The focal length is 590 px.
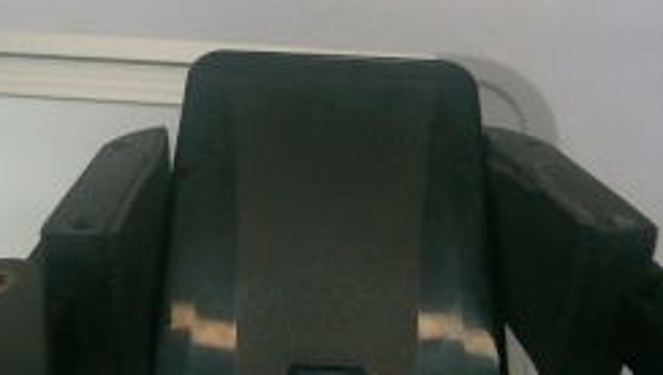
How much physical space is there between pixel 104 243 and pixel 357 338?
0.03 meters

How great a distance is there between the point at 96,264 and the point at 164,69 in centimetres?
7.9

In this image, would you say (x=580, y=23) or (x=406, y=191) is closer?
(x=406, y=191)

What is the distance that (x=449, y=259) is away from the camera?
8.2 centimetres

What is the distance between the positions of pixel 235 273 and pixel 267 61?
35 millimetres

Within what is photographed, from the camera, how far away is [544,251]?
3.11 inches

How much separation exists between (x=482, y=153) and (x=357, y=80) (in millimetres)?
22

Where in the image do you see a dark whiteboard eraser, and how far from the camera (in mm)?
[321, 262], 79 mm

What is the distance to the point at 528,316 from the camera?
0.08 m

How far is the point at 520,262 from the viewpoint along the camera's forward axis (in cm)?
8.4

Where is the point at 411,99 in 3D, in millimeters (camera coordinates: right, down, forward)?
(12, -14, 92)

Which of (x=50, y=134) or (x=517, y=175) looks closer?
(x=517, y=175)

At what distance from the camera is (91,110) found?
130mm

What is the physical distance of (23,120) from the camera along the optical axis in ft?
0.42

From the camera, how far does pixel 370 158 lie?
87mm

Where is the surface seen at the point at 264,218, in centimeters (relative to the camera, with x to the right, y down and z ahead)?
(-0.9, 0.4, 8.2)

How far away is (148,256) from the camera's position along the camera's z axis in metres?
0.08
